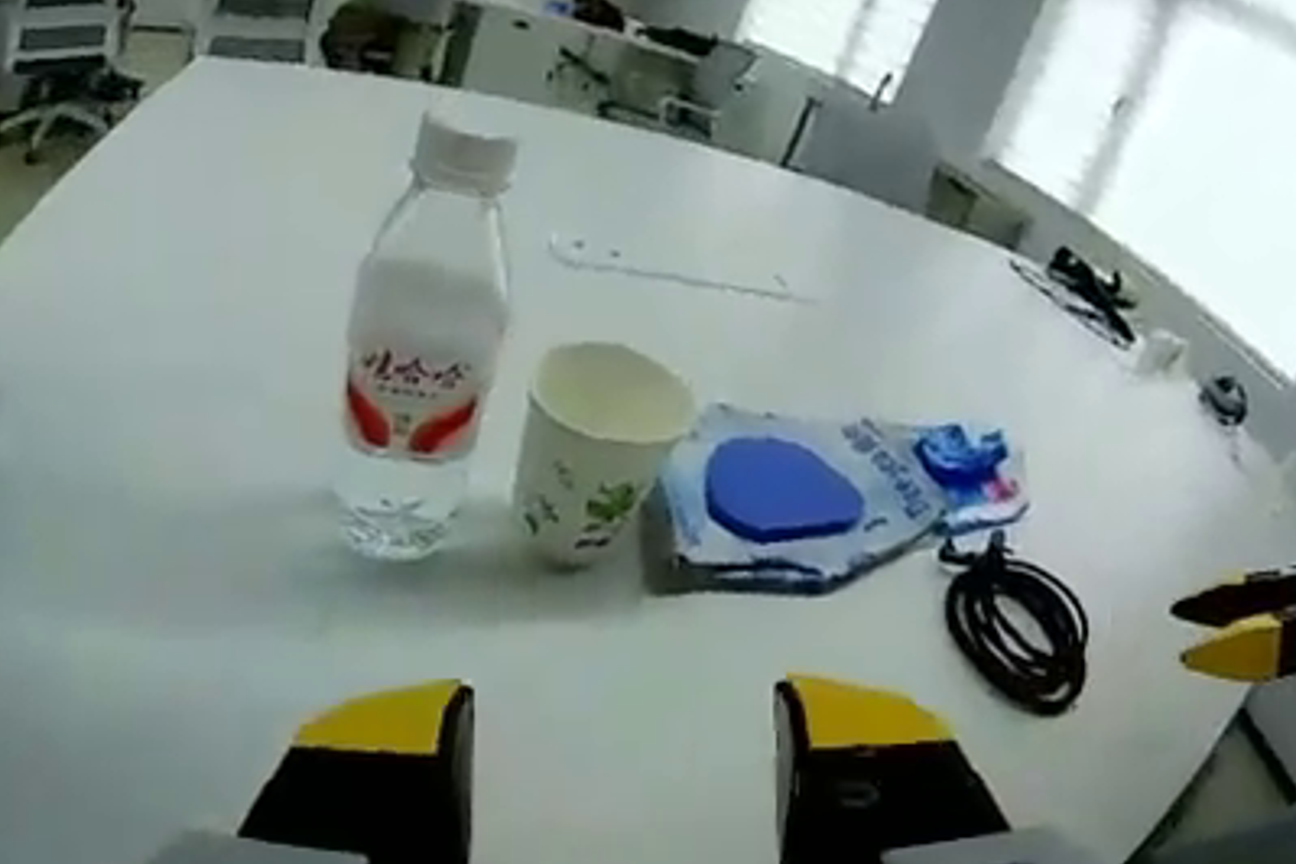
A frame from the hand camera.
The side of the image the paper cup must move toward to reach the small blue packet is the right.
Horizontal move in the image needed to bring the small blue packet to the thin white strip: left.
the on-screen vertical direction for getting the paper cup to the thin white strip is up
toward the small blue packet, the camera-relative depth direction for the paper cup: farther
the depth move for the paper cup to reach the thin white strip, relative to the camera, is farther
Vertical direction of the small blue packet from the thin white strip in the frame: down
